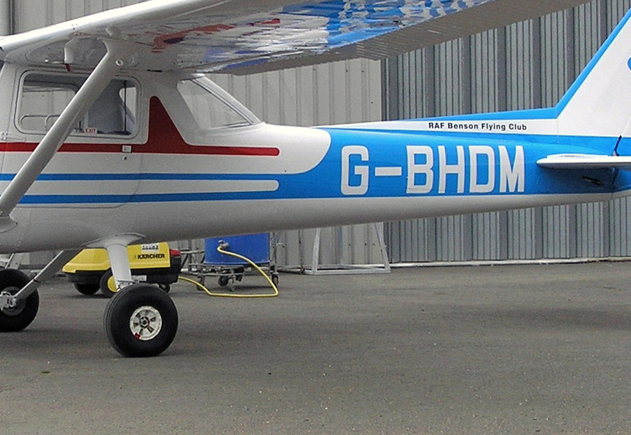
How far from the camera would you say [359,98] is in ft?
55.2

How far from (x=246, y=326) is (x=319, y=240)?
20.6ft

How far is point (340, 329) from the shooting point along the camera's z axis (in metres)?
9.89

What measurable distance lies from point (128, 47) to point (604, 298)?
699cm

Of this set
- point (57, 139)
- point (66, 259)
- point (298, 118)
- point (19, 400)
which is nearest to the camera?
point (19, 400)

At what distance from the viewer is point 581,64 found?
748 inches

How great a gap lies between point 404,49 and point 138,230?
2515 millimetres

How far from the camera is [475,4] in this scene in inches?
279

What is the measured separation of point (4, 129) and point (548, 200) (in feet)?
16.4

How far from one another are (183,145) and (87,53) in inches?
42.2

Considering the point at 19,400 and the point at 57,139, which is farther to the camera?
the point at 57,139

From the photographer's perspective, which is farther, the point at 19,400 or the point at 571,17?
the point at 571,17

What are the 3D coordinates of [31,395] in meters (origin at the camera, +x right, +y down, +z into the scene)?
(-1.62, 1.01, 6.59)

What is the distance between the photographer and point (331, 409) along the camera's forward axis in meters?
6.23

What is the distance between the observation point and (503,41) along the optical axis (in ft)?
60.8

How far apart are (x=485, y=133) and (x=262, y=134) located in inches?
87.8

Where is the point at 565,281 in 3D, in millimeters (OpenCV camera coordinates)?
(3163, 813, 15201)

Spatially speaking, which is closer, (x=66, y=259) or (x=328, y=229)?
(x=66, y=259)

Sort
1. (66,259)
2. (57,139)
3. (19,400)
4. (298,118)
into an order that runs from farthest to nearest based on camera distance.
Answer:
(298,118)
(66,259)
(57,139)
(19,400)

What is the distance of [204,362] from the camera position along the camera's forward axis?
7.96 m

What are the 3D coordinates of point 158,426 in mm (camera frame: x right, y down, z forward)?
(-775, 1031, 5754)

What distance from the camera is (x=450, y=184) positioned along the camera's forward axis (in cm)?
1015

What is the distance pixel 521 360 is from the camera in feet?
26.5
